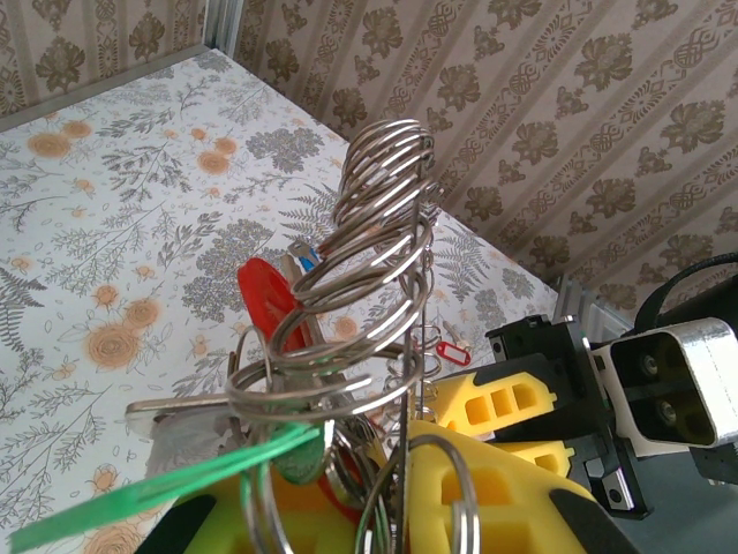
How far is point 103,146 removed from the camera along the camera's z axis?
544 millimetres

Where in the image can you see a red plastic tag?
(271, 302)

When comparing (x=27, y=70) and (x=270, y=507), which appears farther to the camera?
(x=27, y=70)

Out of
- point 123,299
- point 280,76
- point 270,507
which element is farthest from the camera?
point 280,76

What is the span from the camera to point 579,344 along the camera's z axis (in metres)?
0.215

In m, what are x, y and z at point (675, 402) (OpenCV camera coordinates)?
(0.114, 0.047, 0.167)

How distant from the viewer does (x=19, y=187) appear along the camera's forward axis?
47.1 centimetres

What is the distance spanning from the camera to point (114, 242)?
481mm

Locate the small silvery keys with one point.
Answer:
(185, 406)

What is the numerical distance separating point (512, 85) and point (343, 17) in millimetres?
277

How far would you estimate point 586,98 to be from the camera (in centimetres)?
60.4

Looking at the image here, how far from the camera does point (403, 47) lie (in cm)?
66.9

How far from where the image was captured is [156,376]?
42.3 centimetres

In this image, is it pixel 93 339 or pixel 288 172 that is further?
pixel 288 172

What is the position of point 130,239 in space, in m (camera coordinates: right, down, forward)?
(-0.266, -0.042, 0.491)

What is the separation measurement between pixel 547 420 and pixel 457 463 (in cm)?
17.0

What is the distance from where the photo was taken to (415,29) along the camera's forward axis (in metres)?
0.645

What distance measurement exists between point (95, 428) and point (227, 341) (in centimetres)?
13.9

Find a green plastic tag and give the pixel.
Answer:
(162,491)

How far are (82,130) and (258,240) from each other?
0.829 feet
